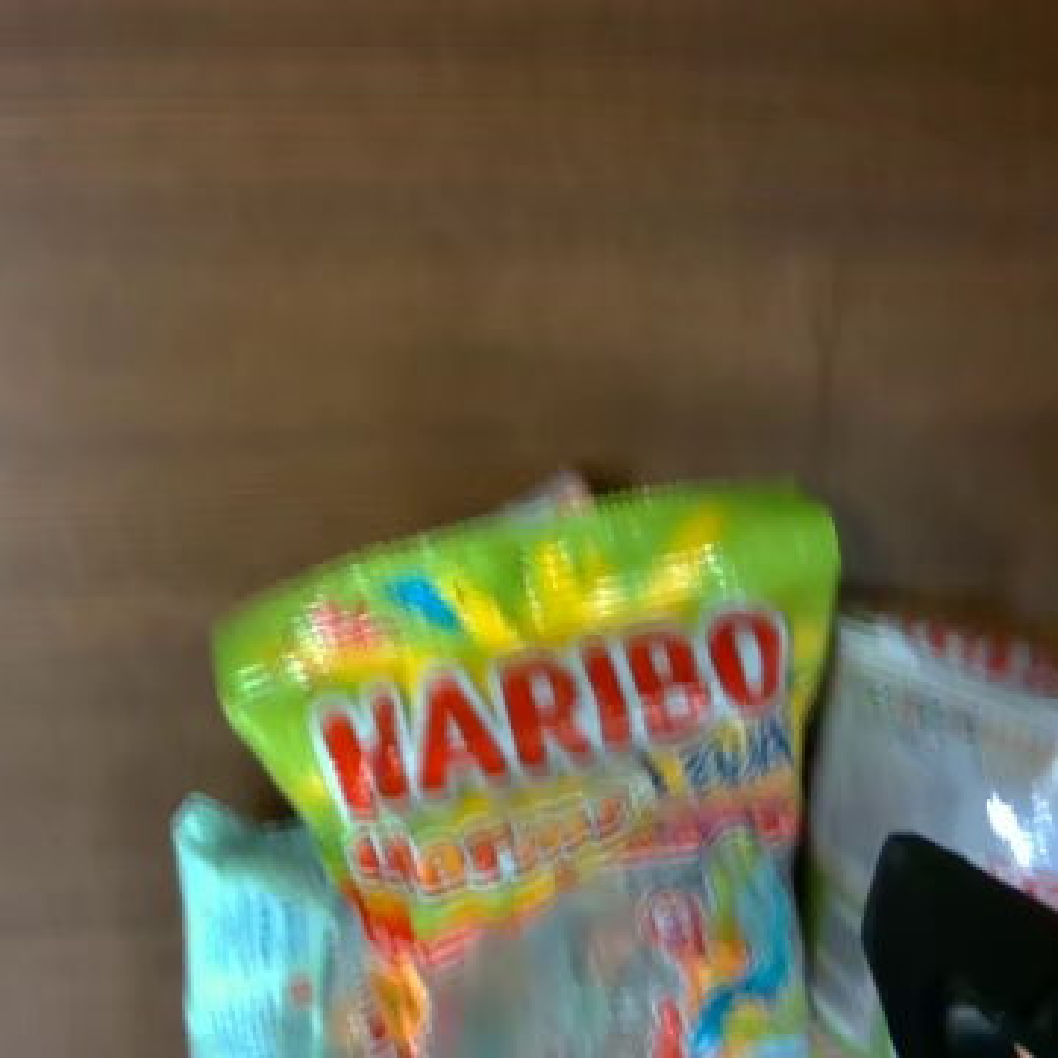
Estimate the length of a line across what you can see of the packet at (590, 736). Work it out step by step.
True size ≈ 12.4 cm
Edge pixels: (318, 842), (825, 646)
Size in pixels = √((825 − 318)² + (842 − 646)²) = 544 px
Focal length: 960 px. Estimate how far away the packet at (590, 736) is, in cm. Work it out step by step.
Depth = focal length × true size ÷ size in pixels = 960 × 12.4 ÷ 544 = 21.9 cm
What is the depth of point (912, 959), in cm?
8.6
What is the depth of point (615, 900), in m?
0.212
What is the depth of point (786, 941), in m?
0.229
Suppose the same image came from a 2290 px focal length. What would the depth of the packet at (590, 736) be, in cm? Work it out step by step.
Depth = focal length × true size ÷ size in pixels = 2290 × 12.4 ÷ 544 = 52.2 cm
